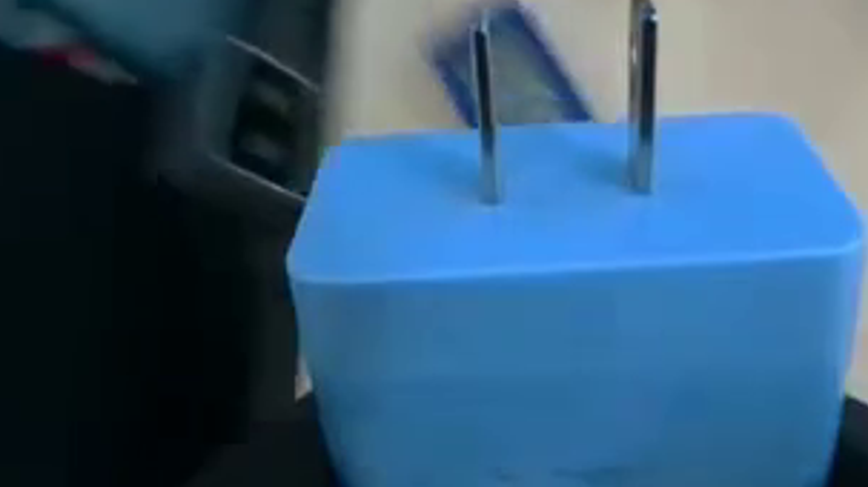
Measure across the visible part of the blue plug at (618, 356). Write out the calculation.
Actual size ≈ 4.6 cm
Edge pixels: (320, 417), (856, 308)
Size in the image = sqrt((856 - 320)^2 + (417 - 308)^2) = 547 px
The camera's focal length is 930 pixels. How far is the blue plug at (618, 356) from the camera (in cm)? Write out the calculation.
Depth = focal length * actual size / size in the image = 930 * 4.6 / 547 = 7.8 cm
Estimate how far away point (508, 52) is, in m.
0.29
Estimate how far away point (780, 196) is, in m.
0.08
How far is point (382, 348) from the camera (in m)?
0.08
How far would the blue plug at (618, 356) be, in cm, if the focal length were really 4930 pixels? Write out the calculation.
Depth = focal length * actual size / size in the image = 4930 * 4.6 / 547 = 41.5 cm
